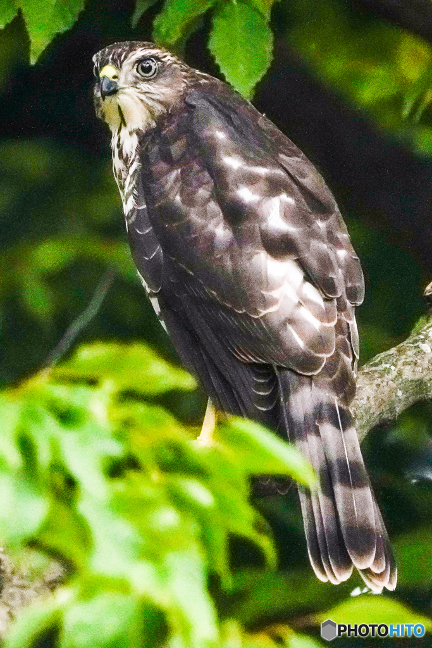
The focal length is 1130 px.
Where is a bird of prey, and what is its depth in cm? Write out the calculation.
Location: (248, 279)
Endpoints: (140, 42), (384, 586)
Size in the image = √((384 - 140)² + (586 - 42)²) = 596 px
Actual size ≈ 32.7 cm
Distance = focal length · actual size / size in the image = 1130 · 32.7 / 596 = 62.0 cm
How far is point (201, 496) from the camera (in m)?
0.383
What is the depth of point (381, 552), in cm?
56.7
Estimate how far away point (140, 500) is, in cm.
38.5
